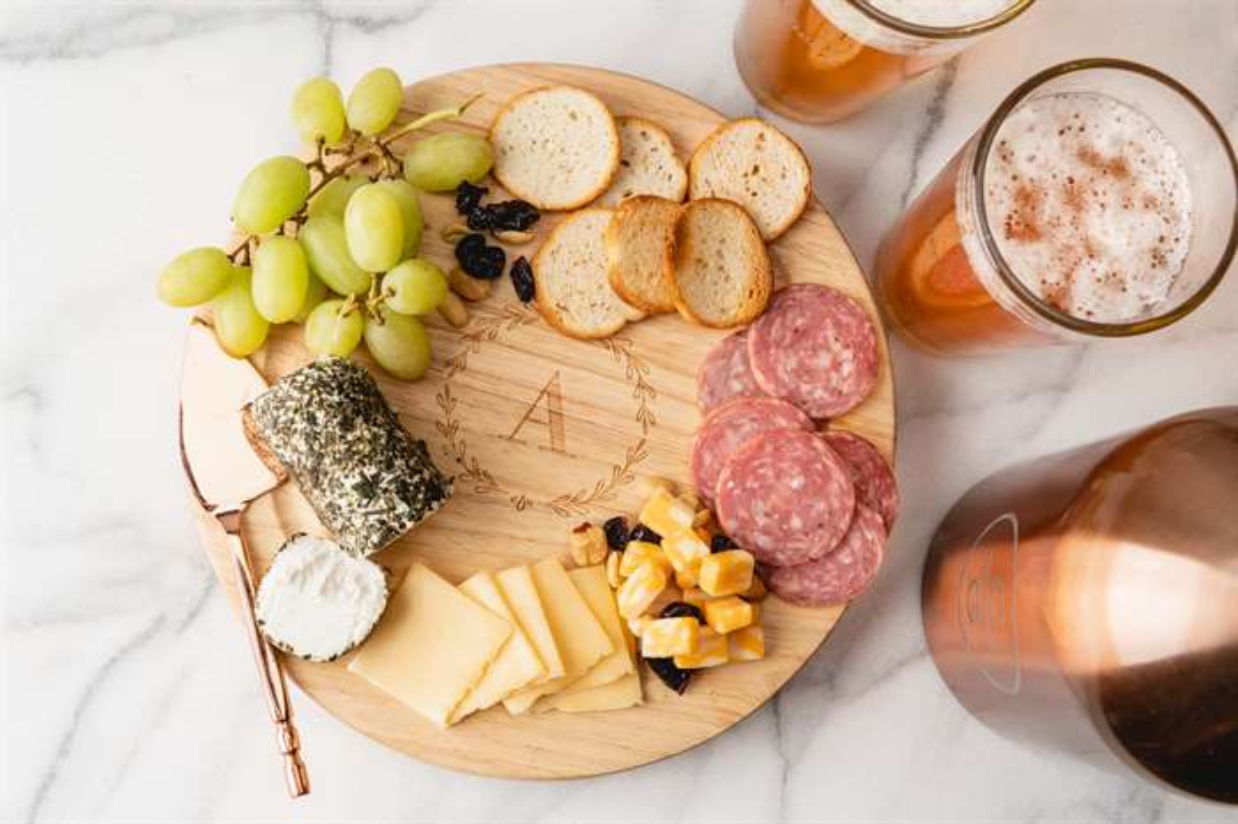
(1) What's the camera depth reading for the green grape bunch? Tell me briefly.
Solution: Estimated at 0.629 m.
(2) What depth does the camera see the beer glass at (1069, 218) at? Tell me briefly.
Solution: The camera is 0.612 m from the beer glass at (1069, 218).
(3) If I'm looking through this camera, how far away is the herb-crusted goat cheese log? Tell me briefly.
Solution: 0.610 m from the camera.
(4) How much distance separates the camera from the copper cheese knife? Tell me briefly.
Solution: The copper cheese knife sits about 0.636 m away.
(5) How far do you reckon the point at (600, 230) is from the beer glass at (1069, 218)? Tell me briefly.
Solution: Best guess: 0.180 m.
(6) Say the depth of the point at (1138, 518). Tell me briefly.
Solution: Looks like 0.537 m.
(7) Give the depth of the point at (1212, 616) relative to the camera. Tell me briefly.
Solution: Looks like 0.507 m.
